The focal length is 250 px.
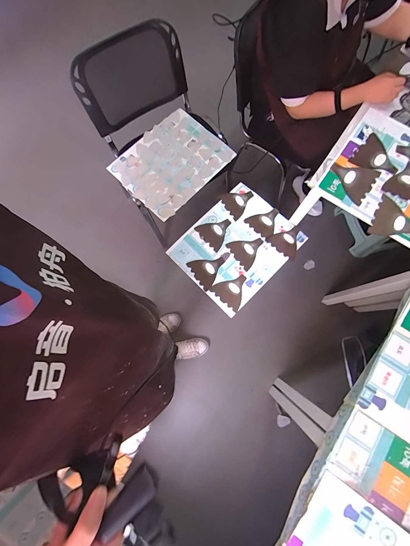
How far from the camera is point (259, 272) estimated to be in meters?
0.991

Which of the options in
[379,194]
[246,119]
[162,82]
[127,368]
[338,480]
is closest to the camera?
[127,368]

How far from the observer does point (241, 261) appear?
1012 mm

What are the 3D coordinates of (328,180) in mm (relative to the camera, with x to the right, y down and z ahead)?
(393, -292, 782)

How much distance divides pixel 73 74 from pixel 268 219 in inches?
35.24

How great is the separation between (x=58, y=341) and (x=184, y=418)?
121.1cm

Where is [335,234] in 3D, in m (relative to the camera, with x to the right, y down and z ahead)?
(0.786, -0.230, 1.490)

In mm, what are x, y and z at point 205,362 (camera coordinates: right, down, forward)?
(6, 486, 1353)

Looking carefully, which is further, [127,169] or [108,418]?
[127,169]

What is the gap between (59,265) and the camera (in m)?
0.317

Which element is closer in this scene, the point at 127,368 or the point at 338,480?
the point at 127,368

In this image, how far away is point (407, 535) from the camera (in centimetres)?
54.8

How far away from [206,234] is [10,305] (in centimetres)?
87.4

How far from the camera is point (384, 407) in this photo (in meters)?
0.620

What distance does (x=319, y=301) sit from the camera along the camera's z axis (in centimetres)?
137.2

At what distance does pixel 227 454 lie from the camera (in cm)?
119.5

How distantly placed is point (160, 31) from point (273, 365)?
1.568 m

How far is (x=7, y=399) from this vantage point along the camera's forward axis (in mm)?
209

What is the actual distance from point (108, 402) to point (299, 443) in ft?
3.685

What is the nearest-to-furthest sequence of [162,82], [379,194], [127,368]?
[127,368] → [379,194] → [162,82]

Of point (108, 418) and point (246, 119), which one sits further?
point (246, 119)

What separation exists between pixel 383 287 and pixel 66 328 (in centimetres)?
103.4

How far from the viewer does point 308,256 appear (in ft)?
4.763
